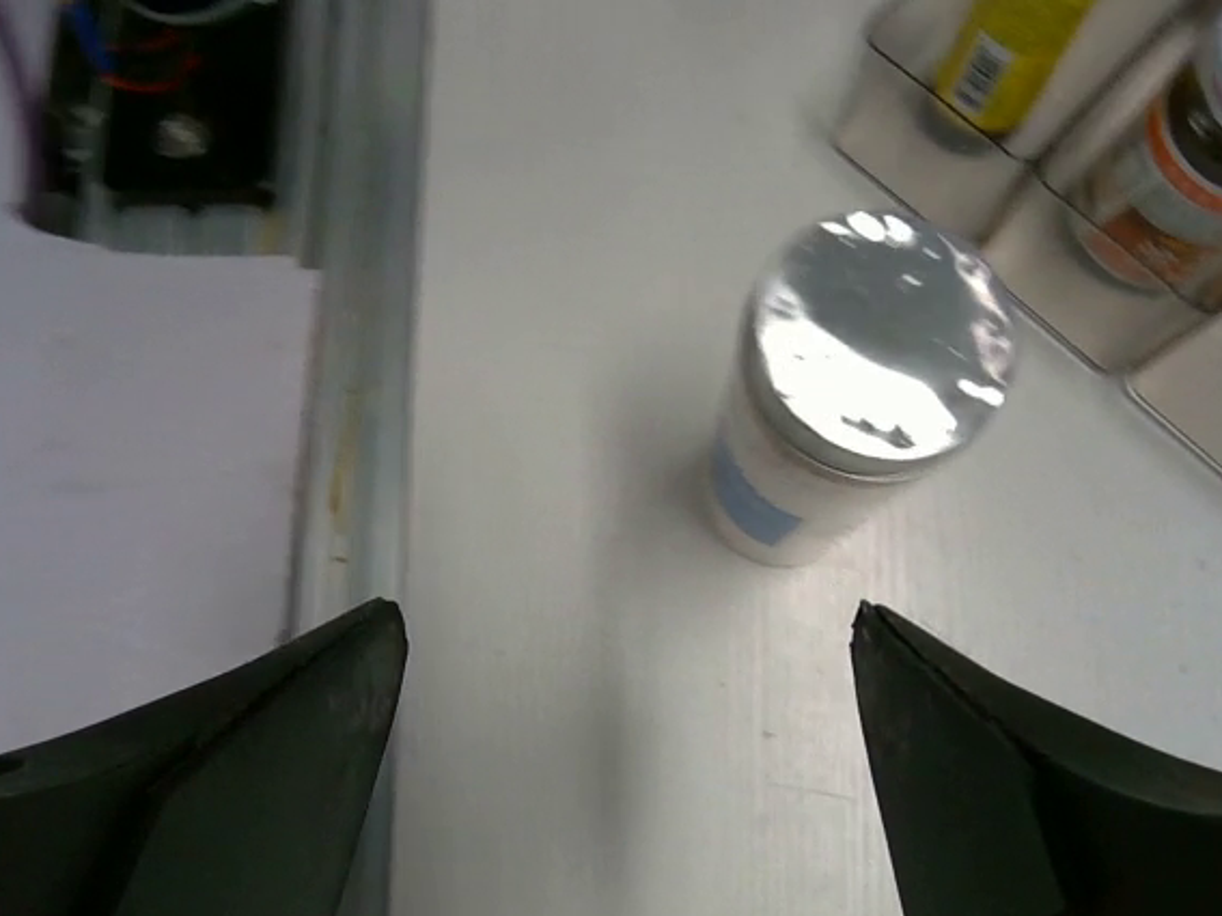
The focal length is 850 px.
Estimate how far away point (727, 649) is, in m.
0.31
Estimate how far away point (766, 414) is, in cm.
18.4
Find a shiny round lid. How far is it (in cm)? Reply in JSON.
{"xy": [880, 350], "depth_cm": 17.6}
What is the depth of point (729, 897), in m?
0.30
